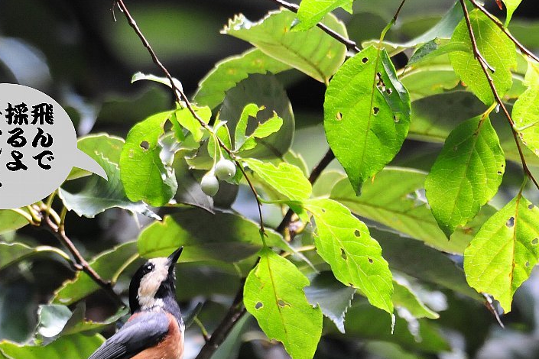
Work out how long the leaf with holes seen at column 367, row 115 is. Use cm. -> close to 8 cm
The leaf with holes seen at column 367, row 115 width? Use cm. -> I'd put it at 5 cm.
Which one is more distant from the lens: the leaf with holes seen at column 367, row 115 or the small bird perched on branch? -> The small bird perched on branch is the farther one.
